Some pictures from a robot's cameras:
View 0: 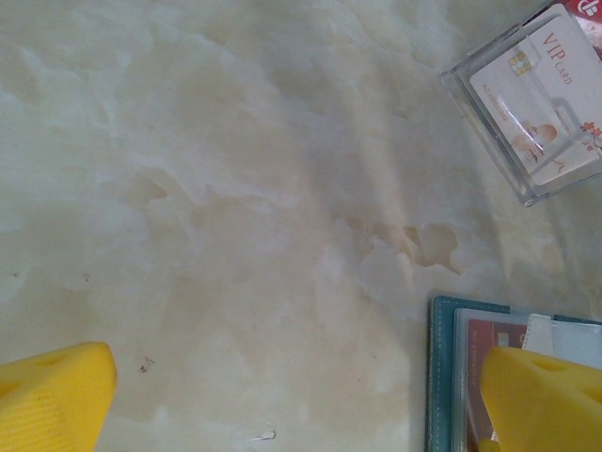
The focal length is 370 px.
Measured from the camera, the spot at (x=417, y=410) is 18.2 cm away.
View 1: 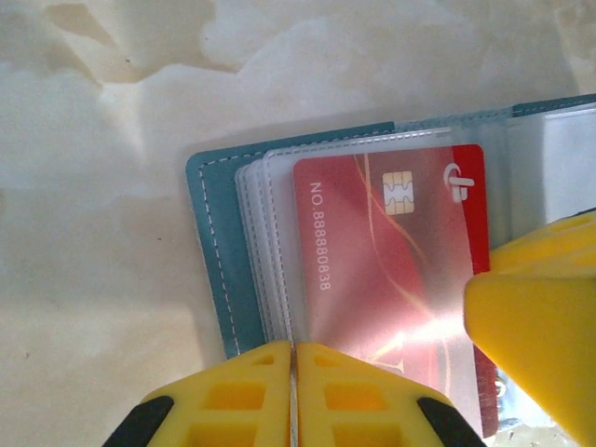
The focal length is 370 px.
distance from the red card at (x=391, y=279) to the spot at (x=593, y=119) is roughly 8.9 cm
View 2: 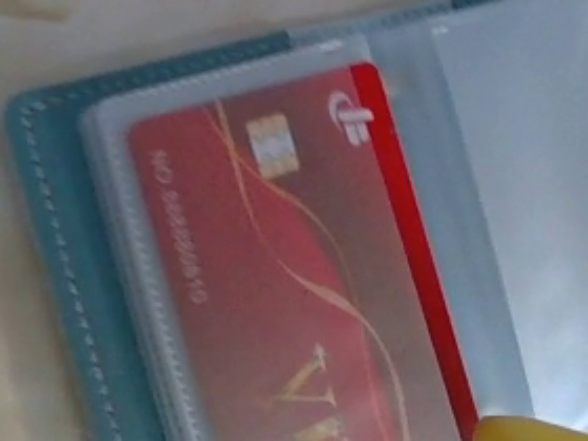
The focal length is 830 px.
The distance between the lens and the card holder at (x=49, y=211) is 13.6 cm.
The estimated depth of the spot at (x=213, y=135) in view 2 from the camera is 14.6 cm.
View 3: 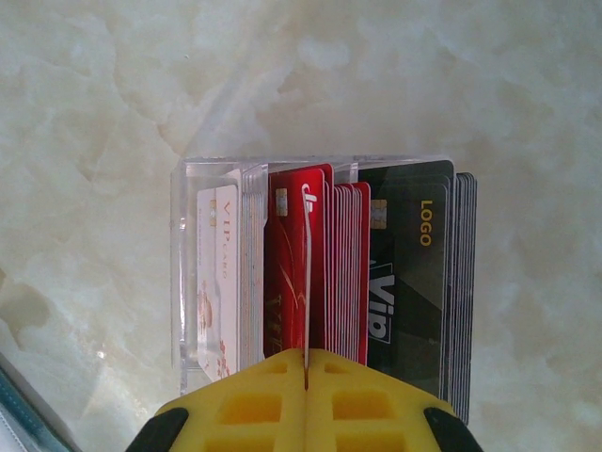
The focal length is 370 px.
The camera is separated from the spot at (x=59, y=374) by 19.1 cm.
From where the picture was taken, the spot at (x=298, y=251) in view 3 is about 13.3 cm away.
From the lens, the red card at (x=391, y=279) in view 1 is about 9.5 cm away.
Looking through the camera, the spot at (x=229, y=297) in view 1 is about 9.6 cm away.
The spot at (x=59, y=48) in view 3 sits 18.4 cm from the camera.
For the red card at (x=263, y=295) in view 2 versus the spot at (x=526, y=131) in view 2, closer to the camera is the red card at (x=263, y=295) in view 2.
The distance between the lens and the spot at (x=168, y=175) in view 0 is 15.1 cm.
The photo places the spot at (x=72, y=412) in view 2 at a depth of 14.2 cm.
